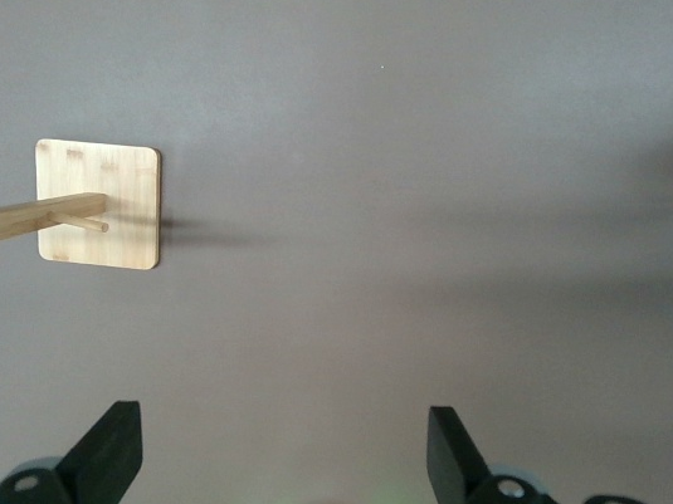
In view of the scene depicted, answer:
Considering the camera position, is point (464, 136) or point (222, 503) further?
point (222, 503)

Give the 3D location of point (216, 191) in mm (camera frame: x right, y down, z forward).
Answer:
(-155, -78, 625)

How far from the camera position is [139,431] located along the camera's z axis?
0.149 m

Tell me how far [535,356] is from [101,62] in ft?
2.231

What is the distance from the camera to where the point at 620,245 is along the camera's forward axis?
632 mm

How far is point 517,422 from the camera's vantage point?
68.3cm

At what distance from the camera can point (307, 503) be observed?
713 millimetres

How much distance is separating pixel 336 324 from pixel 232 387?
0.572ft

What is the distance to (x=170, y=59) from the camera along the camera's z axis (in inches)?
23.33

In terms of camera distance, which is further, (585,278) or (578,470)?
(578,470)

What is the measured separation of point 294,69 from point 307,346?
0.359 meters

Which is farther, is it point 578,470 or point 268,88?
point 578,470

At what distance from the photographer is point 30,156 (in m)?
0.618

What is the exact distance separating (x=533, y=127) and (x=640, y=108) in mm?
127

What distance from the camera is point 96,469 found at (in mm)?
118

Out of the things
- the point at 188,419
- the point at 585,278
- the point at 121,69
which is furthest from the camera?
the point at 188,419

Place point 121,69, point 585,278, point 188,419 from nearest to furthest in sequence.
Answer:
point 121,69
point 585,278
point 188,419

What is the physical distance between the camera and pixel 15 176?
62.3 cm

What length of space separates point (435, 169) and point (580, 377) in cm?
34.6

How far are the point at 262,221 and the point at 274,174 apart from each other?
64 mm

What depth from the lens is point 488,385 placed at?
26.47 inches

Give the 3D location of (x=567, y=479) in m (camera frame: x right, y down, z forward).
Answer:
(0.326, 0.322, 0.699)

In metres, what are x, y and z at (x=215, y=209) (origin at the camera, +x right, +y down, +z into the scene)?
(-0.158, -0.056, 0.629)
